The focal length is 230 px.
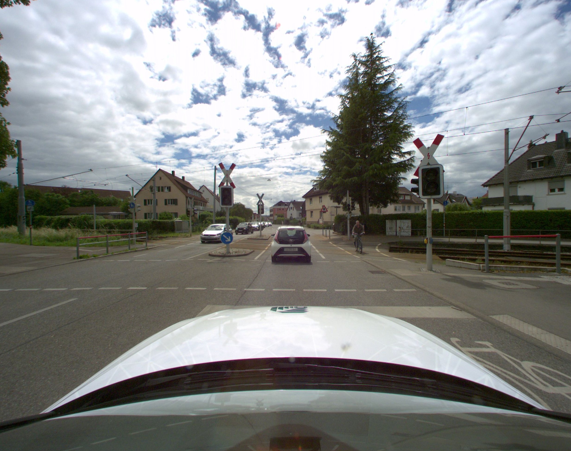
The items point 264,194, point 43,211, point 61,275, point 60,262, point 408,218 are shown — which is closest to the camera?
point 61,275

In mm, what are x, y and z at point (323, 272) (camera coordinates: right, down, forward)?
(1202, 1459, 7208)

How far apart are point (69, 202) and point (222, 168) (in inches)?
2620

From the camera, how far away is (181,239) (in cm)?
2187

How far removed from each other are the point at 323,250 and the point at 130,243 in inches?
531

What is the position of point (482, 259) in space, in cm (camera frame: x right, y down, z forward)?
(879, 147, 1008)

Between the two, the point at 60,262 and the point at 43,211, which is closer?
the point at 60,262

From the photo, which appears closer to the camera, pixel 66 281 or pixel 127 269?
pixel 66 281

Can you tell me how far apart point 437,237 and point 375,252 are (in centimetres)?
854

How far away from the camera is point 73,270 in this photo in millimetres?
7784

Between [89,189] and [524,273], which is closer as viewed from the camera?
[524,273]

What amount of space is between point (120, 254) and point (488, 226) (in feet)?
81.7

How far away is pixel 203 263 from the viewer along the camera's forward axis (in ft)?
28.0

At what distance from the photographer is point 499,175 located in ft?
94.9

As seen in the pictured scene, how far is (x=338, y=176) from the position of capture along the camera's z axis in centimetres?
1960

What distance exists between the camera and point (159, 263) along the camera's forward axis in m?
8.98

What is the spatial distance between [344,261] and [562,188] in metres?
31.6

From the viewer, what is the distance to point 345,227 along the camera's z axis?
22.0 m

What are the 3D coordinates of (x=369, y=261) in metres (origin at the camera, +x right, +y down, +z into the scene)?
(3.32, 1.40, 8.97)

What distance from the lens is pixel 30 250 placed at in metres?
12.9

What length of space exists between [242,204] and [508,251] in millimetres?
59918

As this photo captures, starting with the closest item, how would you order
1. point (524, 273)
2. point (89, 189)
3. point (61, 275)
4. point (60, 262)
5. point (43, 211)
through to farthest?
1. point (524, 273)
2. point (61, 275)
3. point (60, 262)
4. point (43, 211)
5. point (89, 189)

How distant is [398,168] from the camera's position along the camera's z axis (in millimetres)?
17283
